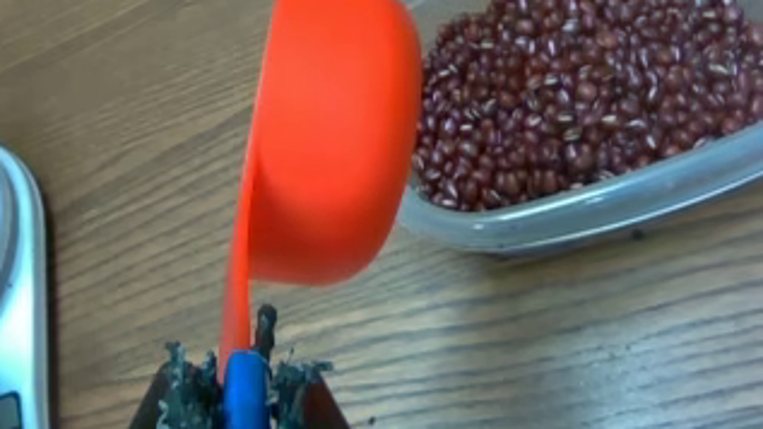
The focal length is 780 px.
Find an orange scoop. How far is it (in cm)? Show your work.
Position in the image: (333, 124)
Endpoints: (248, 152), (405, 179)
Size in the image = √((405 - 248)² + (179 - 152)²) = 159 px
True size ≈ 2.7 cm
Depth = focal length · true size / size in the image = 780 · 2.7 / 159 = 13.2 cm
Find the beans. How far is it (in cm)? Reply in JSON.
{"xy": [595, 78], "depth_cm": 27.9}
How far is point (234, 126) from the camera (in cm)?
40.0
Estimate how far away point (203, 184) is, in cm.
39.0
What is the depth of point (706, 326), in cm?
27.2
